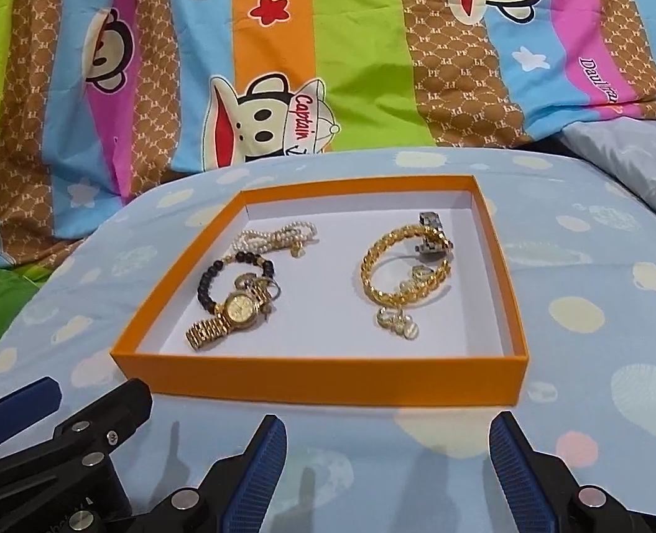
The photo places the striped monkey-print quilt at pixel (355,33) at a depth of 55.0 centimeters.
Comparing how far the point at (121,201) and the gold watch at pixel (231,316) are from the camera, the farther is the point at (121,201).
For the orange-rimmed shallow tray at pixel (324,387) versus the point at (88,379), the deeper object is the point at (88,379).
